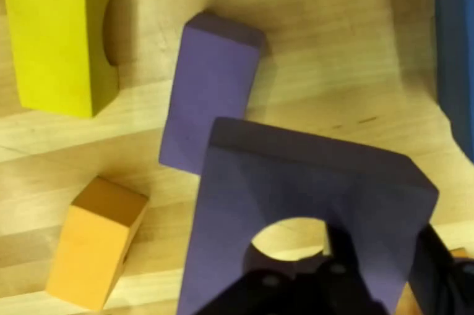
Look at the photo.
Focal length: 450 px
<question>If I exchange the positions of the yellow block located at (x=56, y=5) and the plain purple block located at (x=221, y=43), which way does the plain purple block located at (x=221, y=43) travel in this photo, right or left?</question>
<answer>left</answer>
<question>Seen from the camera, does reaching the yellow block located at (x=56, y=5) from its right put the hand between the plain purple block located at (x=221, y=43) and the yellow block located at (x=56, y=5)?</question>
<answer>yes</answer>
